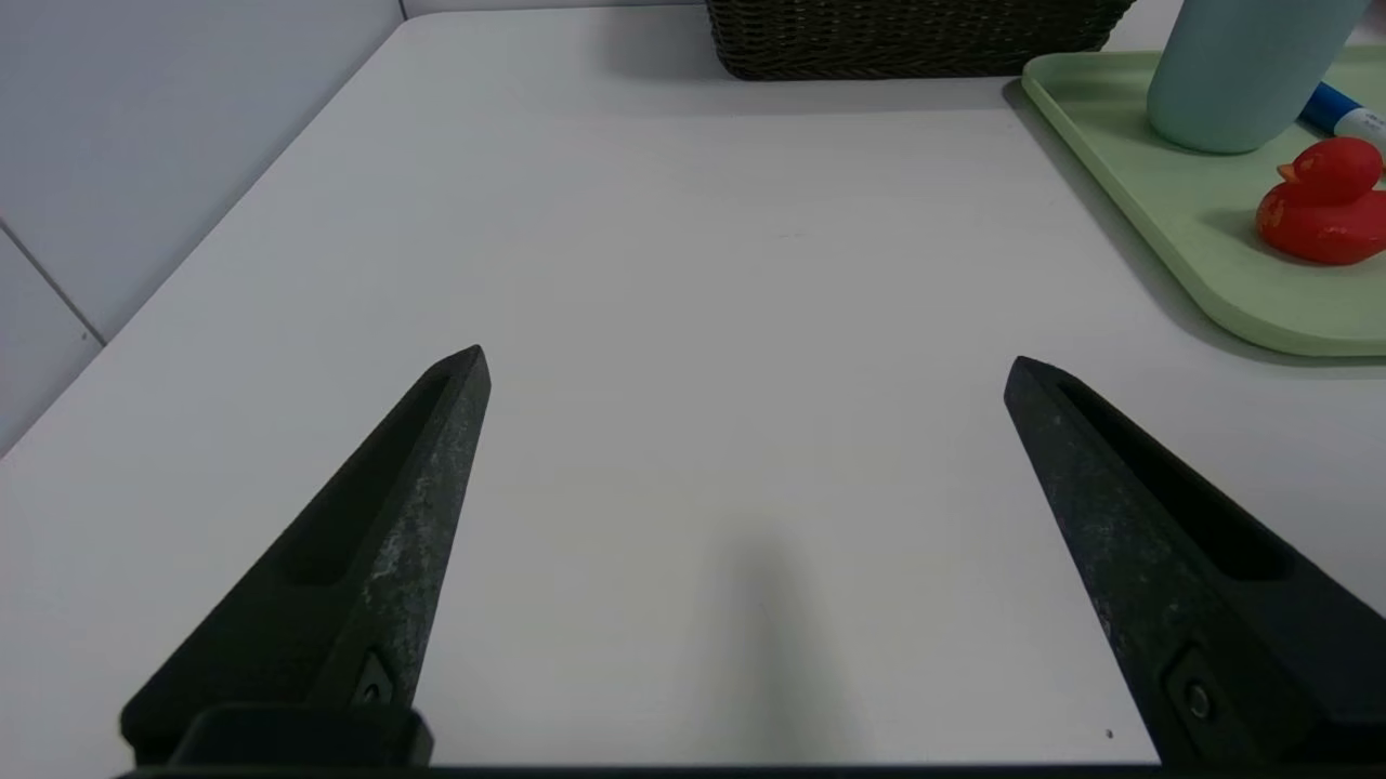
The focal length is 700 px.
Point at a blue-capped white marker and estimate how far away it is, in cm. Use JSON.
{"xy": [1335, 111], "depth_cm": 35.6}
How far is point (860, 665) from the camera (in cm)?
18.0
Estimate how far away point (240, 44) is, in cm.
36.5
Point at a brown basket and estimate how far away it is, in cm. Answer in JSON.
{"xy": [786, 39], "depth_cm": 41.3}
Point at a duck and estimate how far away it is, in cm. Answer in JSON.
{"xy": [1321, 214], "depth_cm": 27.6}
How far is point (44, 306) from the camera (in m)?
0.26
